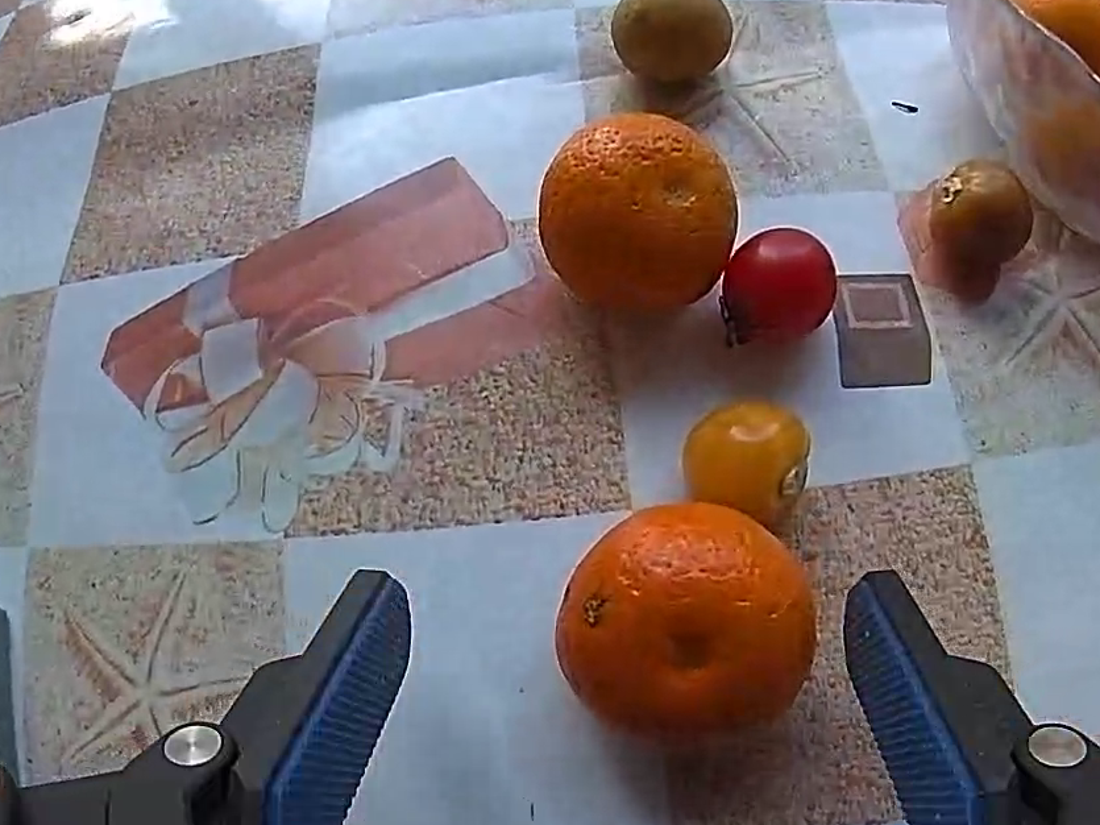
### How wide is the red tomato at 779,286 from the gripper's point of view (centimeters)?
around 2 centimeters

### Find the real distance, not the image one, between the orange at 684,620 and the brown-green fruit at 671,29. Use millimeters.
around 123 millimeters

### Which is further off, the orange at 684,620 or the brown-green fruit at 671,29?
the brown-green fruit

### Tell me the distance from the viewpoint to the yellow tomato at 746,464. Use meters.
around 0.13 meters

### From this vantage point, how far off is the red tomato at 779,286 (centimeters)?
around 14 centimeters

